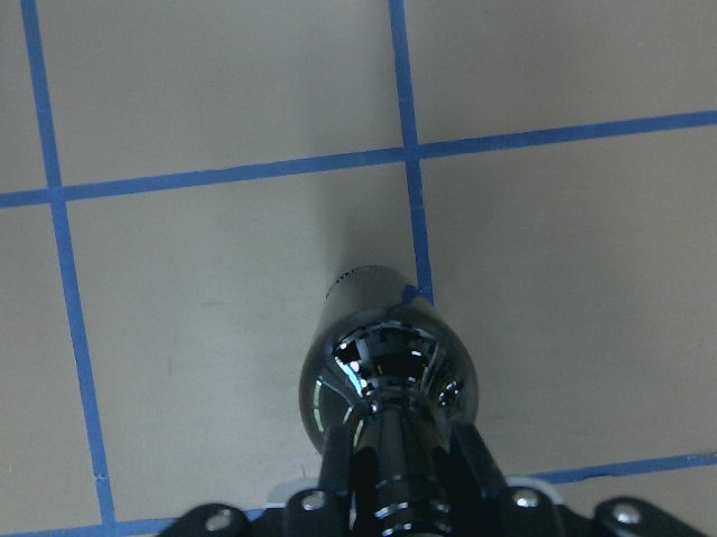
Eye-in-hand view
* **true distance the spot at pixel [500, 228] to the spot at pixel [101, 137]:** 10.8 inches
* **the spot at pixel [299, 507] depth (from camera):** 4.4 inches
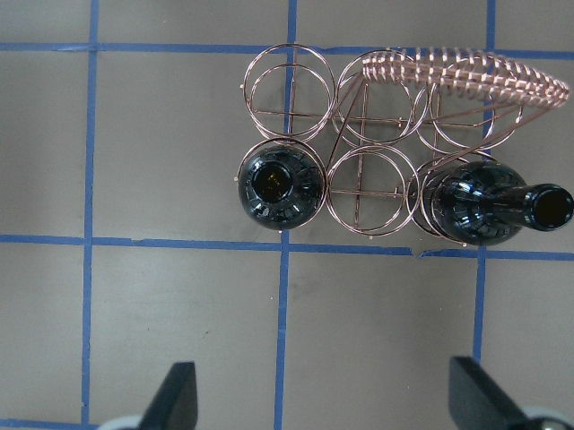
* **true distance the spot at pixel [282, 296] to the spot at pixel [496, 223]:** 10.8 inches
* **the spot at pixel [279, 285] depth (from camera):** 20.1 inches
